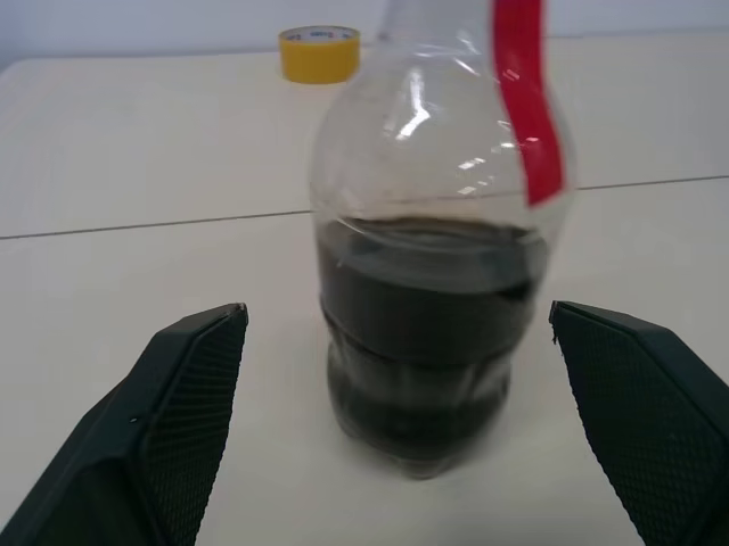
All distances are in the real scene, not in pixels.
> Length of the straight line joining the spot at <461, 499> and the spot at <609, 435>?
Looks like 66 mm.
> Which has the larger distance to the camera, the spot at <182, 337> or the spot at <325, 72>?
The farther one is the spot at <325, 72>.
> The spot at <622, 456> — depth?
75 mm.
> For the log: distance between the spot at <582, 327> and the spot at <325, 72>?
My estimate is 398 mm.
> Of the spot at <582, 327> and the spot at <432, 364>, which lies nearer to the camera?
The spot at <582, 327>.
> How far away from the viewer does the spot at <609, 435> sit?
Depth: 79 mm.
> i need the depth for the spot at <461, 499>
The spot at <461, 499> sits about 131 mm away.
